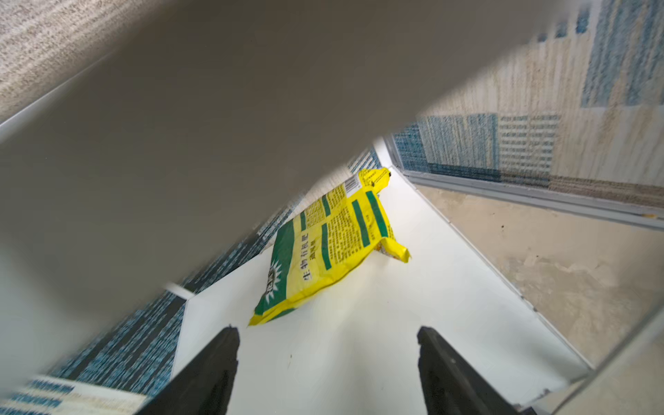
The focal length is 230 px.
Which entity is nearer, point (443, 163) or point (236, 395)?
point (236, 395)

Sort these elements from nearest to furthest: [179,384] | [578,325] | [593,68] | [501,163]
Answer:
[179,384] < [578,325] < [593,68] < [501,163]

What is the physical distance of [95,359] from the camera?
0.34 metres

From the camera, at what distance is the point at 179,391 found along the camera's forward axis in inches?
2.44

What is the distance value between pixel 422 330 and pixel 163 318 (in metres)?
0.44

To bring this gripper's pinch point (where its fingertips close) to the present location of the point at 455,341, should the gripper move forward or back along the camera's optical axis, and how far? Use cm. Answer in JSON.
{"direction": "forward", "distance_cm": 8.8}

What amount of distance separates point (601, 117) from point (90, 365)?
0.78 meters

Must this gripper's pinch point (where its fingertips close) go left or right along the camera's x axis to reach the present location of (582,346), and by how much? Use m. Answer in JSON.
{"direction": "right", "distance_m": 0.256}

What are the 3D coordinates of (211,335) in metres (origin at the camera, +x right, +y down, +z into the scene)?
(-0.140, 0.145, 0.279)

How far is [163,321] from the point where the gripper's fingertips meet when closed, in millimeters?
416

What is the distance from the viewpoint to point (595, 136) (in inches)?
12.28

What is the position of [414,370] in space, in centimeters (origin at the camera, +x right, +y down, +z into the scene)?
(6.7, 11.9, 18.0)

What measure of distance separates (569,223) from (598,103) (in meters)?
0.15

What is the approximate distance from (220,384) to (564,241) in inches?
15.61

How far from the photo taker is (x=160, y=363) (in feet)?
1.29

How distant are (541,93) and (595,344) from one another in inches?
11.59

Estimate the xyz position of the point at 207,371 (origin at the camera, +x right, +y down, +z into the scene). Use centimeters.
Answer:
(-3.7, 4.7, 7.0)

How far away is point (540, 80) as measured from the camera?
320 mm

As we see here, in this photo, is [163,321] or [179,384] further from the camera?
[163,321]

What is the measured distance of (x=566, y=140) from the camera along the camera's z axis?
335 millimetres

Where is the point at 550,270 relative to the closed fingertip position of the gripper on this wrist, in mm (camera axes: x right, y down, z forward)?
(271, 23, 189)

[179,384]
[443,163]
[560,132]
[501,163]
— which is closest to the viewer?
[179,384]

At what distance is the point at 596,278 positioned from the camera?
0.26 meters

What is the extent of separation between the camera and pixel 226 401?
0.08 metres

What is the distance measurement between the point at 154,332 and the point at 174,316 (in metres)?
0.03

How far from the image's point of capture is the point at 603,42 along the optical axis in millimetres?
253

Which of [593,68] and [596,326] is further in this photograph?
[593,68]
